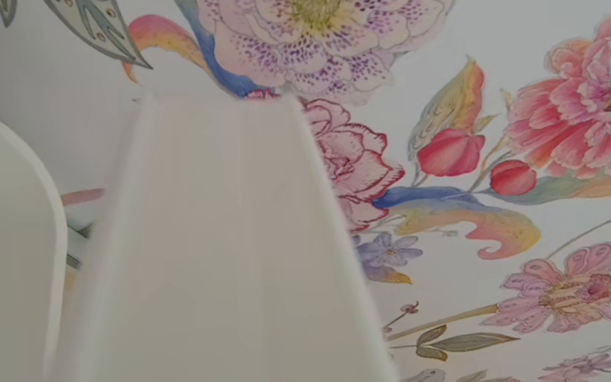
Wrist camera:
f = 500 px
* **the point at (32, 108) range from camera:** 29.2 cm
* **the point at (591, 45) ↔ the point at (446, 209) distance:** 13.1 cm
* **which farther the point at (446, 209) vs the point at (411, 88):** the point at (446, 209)
* **nearer the camera, the point at (501, 148) or the point at (591, 45):** the point at (591, 45)
* **distance camera to the point at (570, 186):** 39.4 cm
* **distance between the point at (61, 164) and the point at (570, 186):** 35.0 cm
